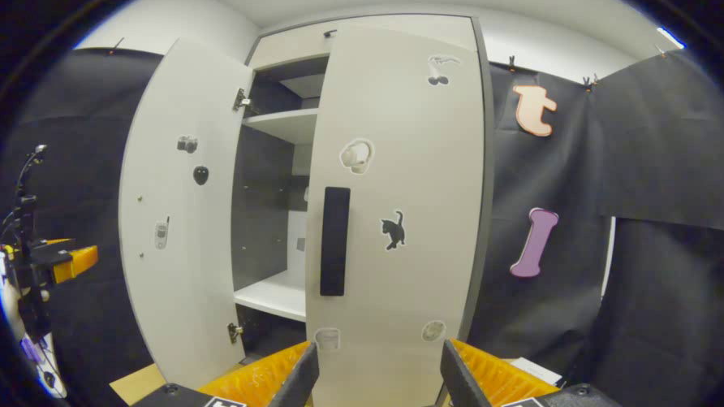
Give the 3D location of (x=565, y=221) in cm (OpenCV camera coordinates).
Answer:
(76.6, 4.0, 76.3)

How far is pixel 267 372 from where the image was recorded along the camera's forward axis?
93 mm

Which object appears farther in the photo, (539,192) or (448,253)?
(539,192)

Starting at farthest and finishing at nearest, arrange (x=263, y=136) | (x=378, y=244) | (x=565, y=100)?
(x=565, y=100), (x=263, y=136), (x=378, y=244)

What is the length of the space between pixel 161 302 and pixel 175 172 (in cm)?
24.5

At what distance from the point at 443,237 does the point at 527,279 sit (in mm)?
712

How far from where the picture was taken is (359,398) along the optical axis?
0.336 metres

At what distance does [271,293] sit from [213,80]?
0.538 metres

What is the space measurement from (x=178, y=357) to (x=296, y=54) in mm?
722

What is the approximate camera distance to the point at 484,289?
0.848 metres

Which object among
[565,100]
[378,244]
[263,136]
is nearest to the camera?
[378,244]

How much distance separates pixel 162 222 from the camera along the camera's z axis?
329 millimetres

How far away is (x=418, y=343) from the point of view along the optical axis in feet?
1.196

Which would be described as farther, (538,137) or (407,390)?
(538,137)

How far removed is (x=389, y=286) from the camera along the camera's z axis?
35.8cm

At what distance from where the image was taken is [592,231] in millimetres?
716

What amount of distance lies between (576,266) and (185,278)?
1224 millimetres

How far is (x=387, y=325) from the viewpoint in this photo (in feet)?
1.165

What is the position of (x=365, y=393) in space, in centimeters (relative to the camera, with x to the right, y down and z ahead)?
(0.1, 37.3, 34.0)

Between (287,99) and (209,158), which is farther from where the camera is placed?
(287,99)

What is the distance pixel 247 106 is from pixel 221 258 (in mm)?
375

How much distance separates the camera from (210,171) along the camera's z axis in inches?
16.98

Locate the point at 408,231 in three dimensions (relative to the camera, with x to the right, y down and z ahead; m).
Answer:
(0.067, 0.044, 0.365)
